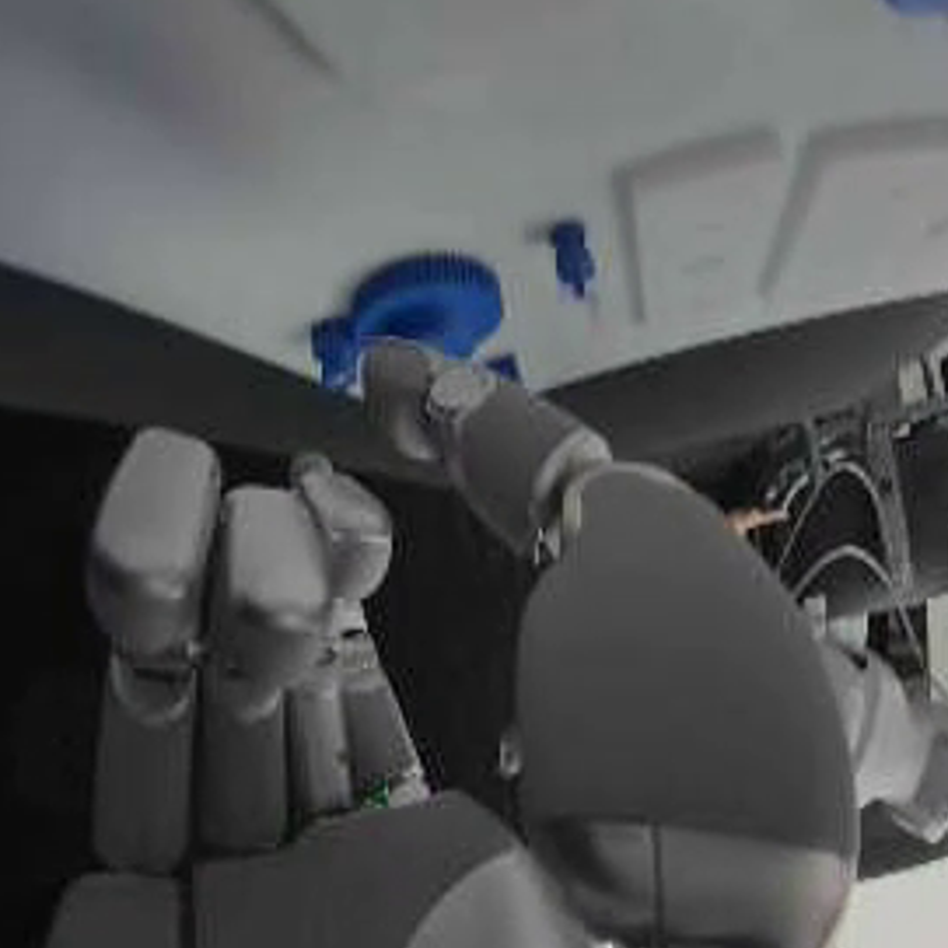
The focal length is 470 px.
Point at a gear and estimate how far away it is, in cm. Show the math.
Location: (418, 320)
Opposite edges: (351, 304), (501, 304)
Apparent size = 501 - 351 = 150 px
Physical size: about 5.6 cm
Distance from the camera = focal length * physical size / apparent size = 470 * 5.6 / 150 = 17.5 cm
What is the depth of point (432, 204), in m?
0.131
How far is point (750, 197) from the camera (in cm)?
12.0
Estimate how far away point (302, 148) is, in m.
0.102
